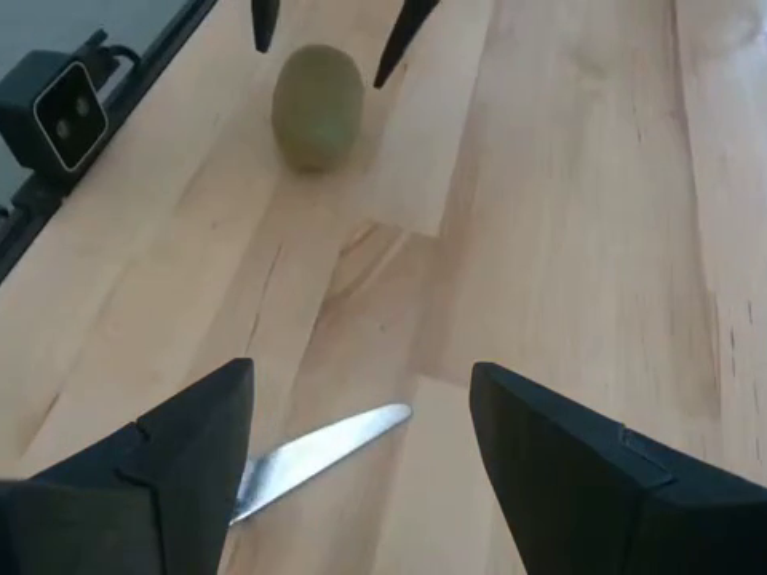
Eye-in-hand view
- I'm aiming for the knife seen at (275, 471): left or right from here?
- Left.
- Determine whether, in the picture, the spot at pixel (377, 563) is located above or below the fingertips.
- Below.
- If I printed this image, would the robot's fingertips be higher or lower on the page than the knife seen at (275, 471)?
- Higher.
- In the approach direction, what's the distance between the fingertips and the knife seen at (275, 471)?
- 72 millimeters.
